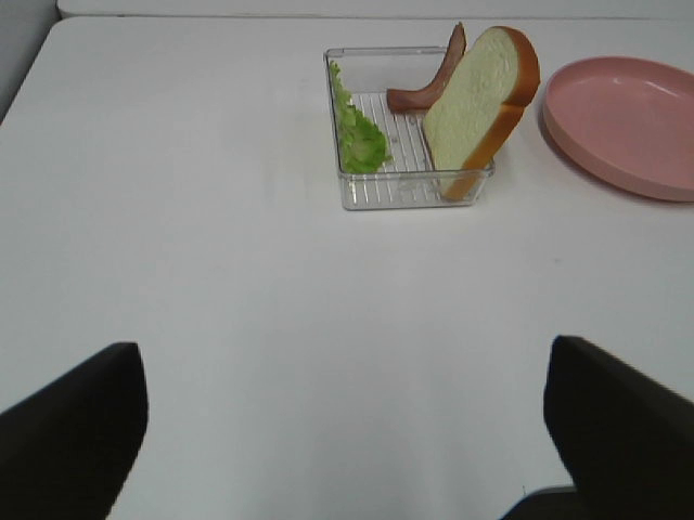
Depth reading at the lettuce @ <357, 130> in cm? Answer: Around 53.4 cm
Could you estimate how far the surface at <399, 267> is from the camera in cm? Answer: Around 43.9 cm
What distance is the surface at <181, 117> from the camera at in cm? Answer: Around 54.8 cm
I'd like the distance from the camera to the surface at <514, 139>. [cm] Answer: Around 55.0 cm
In this picture, how far from the camera is the surface at <387, 269> in cm? Answer: Around 43.8 cm
Please report the distance between the lens and the surface at <170, 386>. [cm] Answer: Around 36.7 cm
